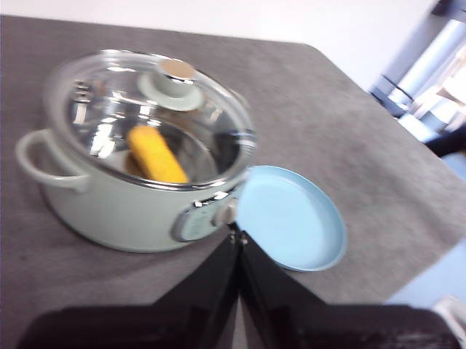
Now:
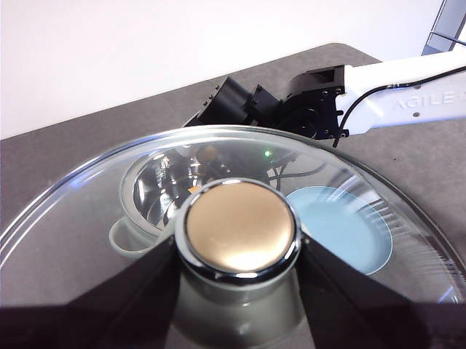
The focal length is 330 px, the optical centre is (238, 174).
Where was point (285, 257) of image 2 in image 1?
moved
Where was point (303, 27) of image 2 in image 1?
[286, 17]
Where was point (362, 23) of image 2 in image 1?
[337, 36]
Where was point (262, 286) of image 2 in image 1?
moved
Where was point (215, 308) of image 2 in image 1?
moved
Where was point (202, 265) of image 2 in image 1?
moved
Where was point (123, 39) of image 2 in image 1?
out of view
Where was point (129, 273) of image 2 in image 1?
on the gripper
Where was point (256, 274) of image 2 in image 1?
moved
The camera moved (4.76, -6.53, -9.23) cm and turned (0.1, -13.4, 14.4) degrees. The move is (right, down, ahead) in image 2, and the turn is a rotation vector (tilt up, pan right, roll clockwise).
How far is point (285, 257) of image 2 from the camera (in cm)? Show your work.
Match in image 1: it moved, so can't triangulate
Depth ≈ 9.8 cm
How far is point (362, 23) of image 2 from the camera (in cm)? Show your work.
Match in image 1: (337, 36)
Lens distortion: small
Corrected for the turn = (337, 36) rotated by (-0.1, 13.4, -14.4) degrees = (385, -8)
Parallax in y = -8 - 23 = -31 px
Pixels from centre = -8 - 174 = -182 px
Depth = (focal length * move down - pixels from centre * move ahead) / parallax = (330 * (-6.53) - (-182) * (-9.23)) / (-31) = (-2154.9 - 1679.86) / (-31) = -3834.76 / (-31) = 123.7 cm
